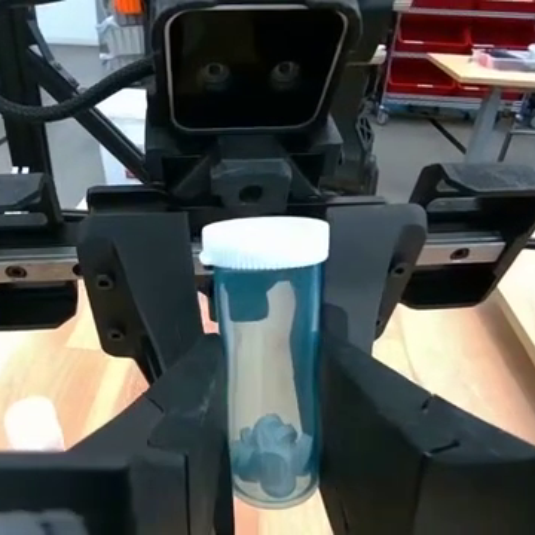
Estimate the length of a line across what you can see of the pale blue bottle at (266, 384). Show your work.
True size ≈ 6.3 cm
Opposite edges: (266, 217), (266, 507)
Apparent size = 507 - 217 = 290 px
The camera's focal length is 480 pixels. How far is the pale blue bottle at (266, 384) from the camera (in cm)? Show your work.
Depth = focal length * true size / apparent size = 480 * 6.3 / 290 = 10.4 cm
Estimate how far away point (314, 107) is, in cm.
14.0
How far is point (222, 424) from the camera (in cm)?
8.9
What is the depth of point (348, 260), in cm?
12.6
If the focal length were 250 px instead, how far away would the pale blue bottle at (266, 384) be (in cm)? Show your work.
Depth = focal length * true size / apparent size = 250 * 6.3 / 290 = 5.4 cm
